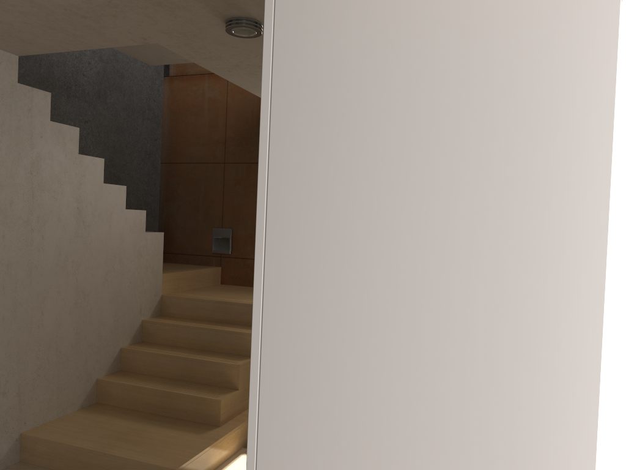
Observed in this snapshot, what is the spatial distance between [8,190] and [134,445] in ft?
5.61

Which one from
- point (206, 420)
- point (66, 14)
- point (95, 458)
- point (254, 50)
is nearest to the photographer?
point (66, 14)

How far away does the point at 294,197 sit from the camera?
1012 millimetres

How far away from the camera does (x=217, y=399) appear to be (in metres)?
3.65

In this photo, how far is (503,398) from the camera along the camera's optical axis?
0.88m

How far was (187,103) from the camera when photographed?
5.77 m

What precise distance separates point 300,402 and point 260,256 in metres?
0.28

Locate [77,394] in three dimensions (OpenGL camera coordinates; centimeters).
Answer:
(-166, -113, -384)

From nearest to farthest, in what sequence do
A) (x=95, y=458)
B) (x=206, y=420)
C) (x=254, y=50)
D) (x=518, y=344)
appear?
(x=518, y=344) → (x=254, y=50) → (x=95, y=458) → (x=206, y=420)

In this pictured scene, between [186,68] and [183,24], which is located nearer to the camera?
[183,24]

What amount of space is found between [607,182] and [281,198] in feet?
1.79

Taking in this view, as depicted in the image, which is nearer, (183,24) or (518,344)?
(518,344)

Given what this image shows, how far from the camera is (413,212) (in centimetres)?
93

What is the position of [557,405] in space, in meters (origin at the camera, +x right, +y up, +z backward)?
(0.39, -0.27, -0.86)

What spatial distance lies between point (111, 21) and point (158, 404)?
253 centimetres

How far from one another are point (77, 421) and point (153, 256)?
4.71ft

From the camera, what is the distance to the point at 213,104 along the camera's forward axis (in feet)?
18.6

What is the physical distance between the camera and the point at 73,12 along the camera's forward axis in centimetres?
252

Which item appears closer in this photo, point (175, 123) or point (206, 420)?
point (206, 420)

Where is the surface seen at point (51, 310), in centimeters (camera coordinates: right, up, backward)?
(-173, -50, -358)

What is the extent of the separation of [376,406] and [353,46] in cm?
64

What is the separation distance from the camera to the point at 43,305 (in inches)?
139

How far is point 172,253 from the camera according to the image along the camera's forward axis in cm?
584
